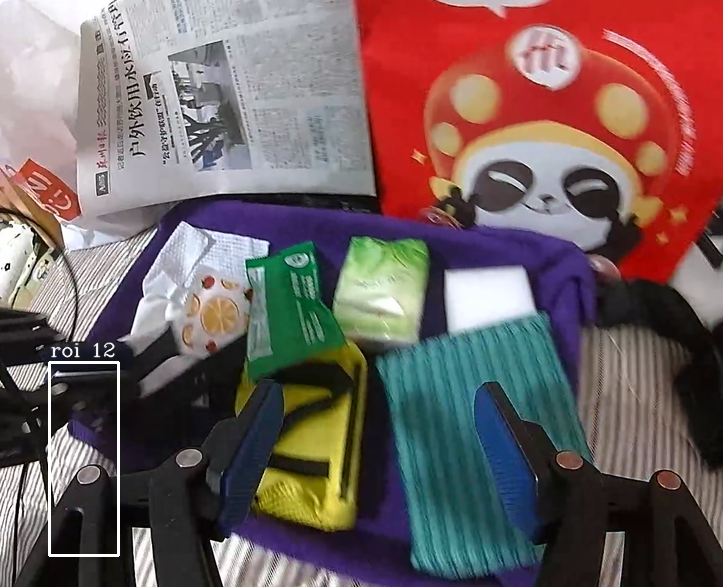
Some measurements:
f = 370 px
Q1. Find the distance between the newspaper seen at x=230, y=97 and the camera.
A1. 0.219 meters.

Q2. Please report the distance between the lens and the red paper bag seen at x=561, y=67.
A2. 0.133 meters.

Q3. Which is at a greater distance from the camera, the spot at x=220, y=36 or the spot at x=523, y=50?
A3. The spot at x=220, y=36.

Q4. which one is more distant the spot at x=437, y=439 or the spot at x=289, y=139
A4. The spot at x=289, y=139.

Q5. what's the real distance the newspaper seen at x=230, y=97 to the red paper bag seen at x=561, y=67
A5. 0.211 meters.

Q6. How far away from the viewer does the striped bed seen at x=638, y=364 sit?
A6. 0.191 meters.

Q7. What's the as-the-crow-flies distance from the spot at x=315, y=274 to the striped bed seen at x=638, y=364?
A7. 0.232 meters.

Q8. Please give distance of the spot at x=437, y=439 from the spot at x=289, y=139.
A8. 0.207 meters.

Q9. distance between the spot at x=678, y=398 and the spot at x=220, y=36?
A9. 0.391 meters.

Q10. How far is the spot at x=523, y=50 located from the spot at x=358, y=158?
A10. 0.127 meters.

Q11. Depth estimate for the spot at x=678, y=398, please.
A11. 0.169 meters.

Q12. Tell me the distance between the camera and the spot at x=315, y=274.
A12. 0.246 meters.

